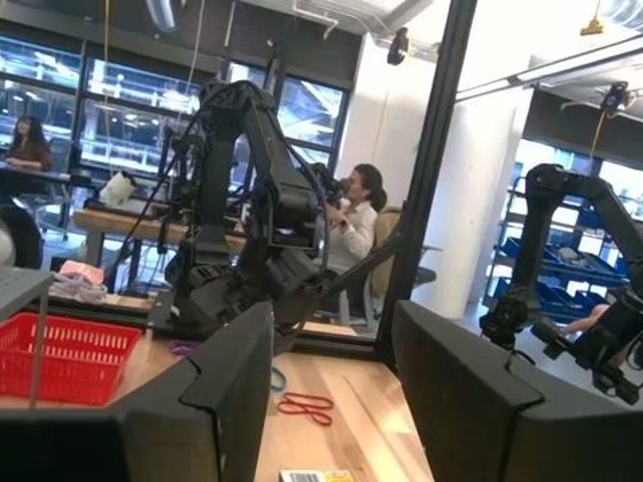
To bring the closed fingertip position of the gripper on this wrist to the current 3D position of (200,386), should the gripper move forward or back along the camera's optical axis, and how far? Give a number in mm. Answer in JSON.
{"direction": "back", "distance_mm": 47}

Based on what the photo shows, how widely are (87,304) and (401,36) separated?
411.8cm

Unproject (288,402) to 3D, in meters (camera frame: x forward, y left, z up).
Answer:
(0.570, 0.044, -0.214)

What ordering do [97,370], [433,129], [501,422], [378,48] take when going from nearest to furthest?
1. [501,422]
2. [97,370]
3. [433,129]
4. [378,48]

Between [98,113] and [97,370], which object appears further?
[98,113]

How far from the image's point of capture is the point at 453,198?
13.109ft

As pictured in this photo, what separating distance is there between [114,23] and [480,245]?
3759 millimetres

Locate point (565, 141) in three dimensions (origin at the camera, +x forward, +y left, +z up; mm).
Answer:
(4440, -2432, 995)

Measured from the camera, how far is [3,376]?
0.43 metres

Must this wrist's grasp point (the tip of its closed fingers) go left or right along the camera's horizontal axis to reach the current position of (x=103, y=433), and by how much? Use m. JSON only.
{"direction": "left", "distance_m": 0.022}

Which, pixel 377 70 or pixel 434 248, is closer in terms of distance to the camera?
pixel 434 248

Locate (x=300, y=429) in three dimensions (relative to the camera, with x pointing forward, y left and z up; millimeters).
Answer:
(514, 25, -225)

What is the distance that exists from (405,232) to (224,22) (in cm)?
377.7

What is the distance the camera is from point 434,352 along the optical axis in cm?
8.3

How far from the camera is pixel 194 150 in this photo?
0.68m

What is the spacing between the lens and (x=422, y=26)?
4.10m

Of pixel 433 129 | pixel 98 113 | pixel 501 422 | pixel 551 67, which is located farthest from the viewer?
pixel 98 113

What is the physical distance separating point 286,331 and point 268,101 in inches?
12.67

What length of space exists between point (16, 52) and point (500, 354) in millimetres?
4533

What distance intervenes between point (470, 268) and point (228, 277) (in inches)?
148.96

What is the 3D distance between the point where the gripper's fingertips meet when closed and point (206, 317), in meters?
0.45

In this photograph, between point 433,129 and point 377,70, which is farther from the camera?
point 377,70

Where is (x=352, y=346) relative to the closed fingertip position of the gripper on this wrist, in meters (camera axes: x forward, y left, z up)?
(0.692, -0.052, -0.173)

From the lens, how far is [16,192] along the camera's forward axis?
11.423ft

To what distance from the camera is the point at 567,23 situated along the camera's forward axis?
3.18m

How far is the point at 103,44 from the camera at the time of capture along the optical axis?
358.1 centimetres

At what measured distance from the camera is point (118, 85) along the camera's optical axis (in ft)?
11.81
